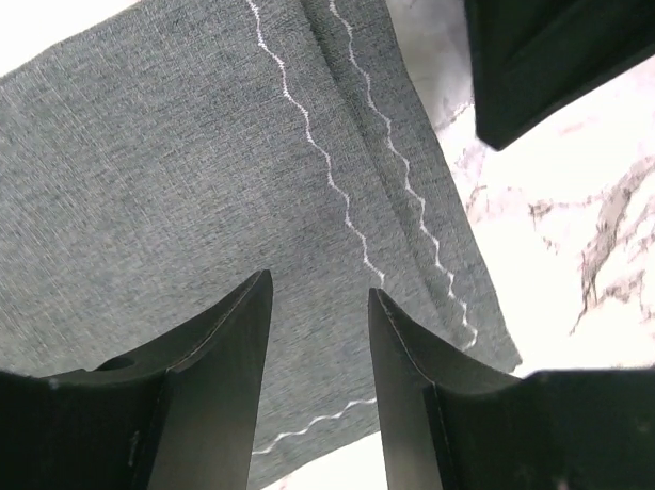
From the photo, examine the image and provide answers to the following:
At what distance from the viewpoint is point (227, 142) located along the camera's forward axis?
8.11 inches

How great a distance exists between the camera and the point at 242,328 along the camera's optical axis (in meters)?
0.124

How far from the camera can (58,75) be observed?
0.195 metres

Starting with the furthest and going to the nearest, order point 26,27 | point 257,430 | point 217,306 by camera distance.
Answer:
point 257,430, point 26,27, point 217,306

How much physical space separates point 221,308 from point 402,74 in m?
0.147

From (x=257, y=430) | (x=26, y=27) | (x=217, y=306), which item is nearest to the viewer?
(x=217, y=306)

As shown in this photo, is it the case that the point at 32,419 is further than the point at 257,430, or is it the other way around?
the point at 257,430

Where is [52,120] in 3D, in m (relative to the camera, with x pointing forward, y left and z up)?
(0.200, 0.132, 0.060)

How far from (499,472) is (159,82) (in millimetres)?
208

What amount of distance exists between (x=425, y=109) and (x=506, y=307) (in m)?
0.120

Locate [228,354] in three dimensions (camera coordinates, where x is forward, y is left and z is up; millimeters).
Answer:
(108, 25, -28)

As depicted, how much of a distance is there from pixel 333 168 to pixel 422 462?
0.162 m

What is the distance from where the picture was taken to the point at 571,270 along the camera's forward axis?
23.3cm

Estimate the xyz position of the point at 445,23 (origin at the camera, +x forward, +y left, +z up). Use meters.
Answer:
(0.198, -0.057, 0.106)

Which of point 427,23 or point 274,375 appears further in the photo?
point 274,375

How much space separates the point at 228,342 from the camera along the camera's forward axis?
0.353ft

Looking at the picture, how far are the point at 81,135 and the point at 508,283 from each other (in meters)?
0.235

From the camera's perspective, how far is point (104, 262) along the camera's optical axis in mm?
217

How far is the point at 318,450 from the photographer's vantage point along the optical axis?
25.0 cm

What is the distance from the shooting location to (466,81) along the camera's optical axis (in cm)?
20.5

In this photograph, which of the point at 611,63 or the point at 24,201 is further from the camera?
the point at 24,201

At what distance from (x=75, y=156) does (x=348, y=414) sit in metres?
0.202

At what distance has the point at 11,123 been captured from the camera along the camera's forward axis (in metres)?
0.199
